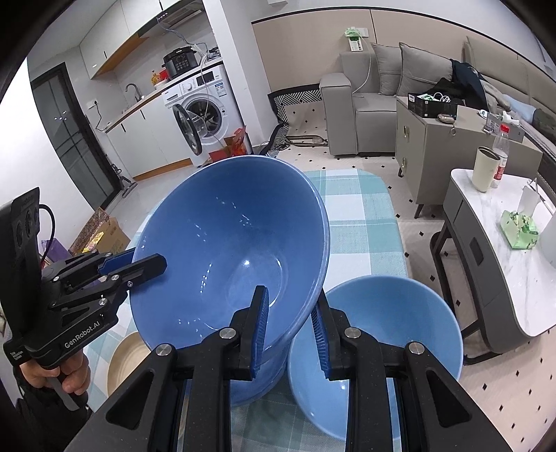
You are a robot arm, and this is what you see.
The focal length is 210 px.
<question>Which one's nearer, the lighter blue bowl located at (399, 313) or the tan wooden bowl located at (125, 362)?</question>
<answer>the lighter blue bowl</answer>
<question>Which one's nearer, pixel (189, 361) or pixel (408, 310)?</question>
<answer>pixel (189, 361)</answer>
<question>Which one's nearer, pixel (133, 244) or pixel (148, 201)?</question>
<answer>pixel (133, 244)</answer>
<question>Which one's nearer, pixel (269, 291) or pixel (414, 342)?</question>
<answer>pixel (414, 342)</answer>
